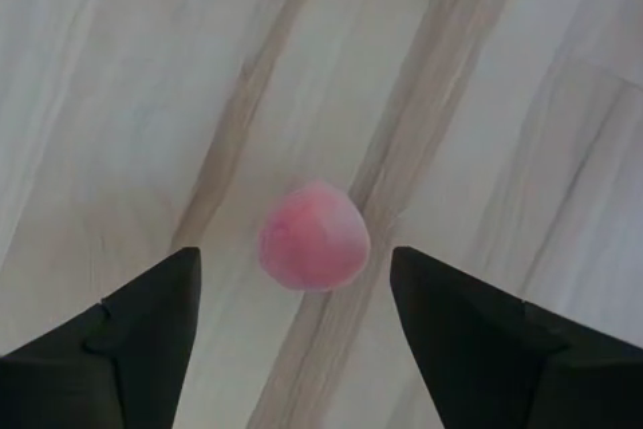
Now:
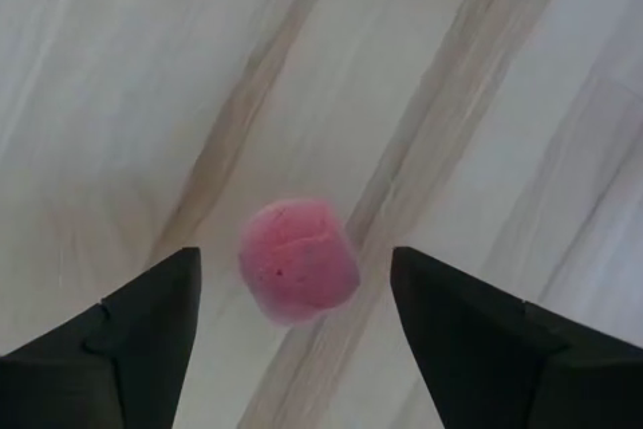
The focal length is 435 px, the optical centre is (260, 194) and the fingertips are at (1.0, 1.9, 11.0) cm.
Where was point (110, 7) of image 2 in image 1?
[122, 31]
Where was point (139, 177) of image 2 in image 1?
[155, 181]
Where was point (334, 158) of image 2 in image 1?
[326, 149]
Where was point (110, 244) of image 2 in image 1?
[133, 242]
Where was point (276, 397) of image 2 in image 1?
[290, 373]
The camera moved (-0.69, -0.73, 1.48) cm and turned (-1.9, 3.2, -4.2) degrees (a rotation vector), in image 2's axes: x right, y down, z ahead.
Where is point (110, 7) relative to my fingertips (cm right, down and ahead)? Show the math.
In image 1: (122, 31)
Lens distortion: small
Corrected for the turn = (122, 31) rotated by (1.9, -3.2, 4.2) degrees = (106, 0)
Disparity in y = 0 − 7 = -7 px, too small to triangulate
Depth ≈ 11.3 cm
Right of the camera = (x − centre x) × depth ÷ focal length = (110 − 260) × 11.3 ÷ 435 = -3.9 cm
Down from the camera = (y − centre y) × depth ÷ focal length = (7 − 194) × 11.3 ÷ 435 = -4.9 cm
From the fingertips = (right, down, depth) − fingertips = (-3.9, -4.9, 11.3) − (1.0, 1.9, 11.0) = (-4.9, -6.8, 0.3) cm
Between the fingers? no
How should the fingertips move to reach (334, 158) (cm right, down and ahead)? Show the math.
In image 1: (326, 149)
Lens distortion: small
Corrected for the turn = (326, 149) rotated by (1.9, -3.2, 4.2) degrees = (305, 139)
Disparity in x = 305 − 334 = -29 px
Pixels from centre = 305 − 260 = 45 px
Depth = (focal length × move right − pixels from centre × move ahead) ÷ disparity = (435 × (-0.69) − 45 × 1.48) ÷ (-29) = (-300.15 − 66.6) ÷ (-29) = -366.75 ÷ (-29) = 12.6 cm
Right of the camera = (x − centre x) × depth ÷ focal length = (334 − 260) × 12.6 ÷ 435 = 2.1 cm
Down from the camera = (y − centre y) × depth ÷ focal length = (158 − 194) × 12.6 ÷ 435 = -1.0 cm
From the fingertips = (right, down, depth) − fingertips = (2.1, -1.0, 12.6) − (1.0, 1.9, 11.0) = (1.1, -2.9, 1.6) cm
Between the fingers? no
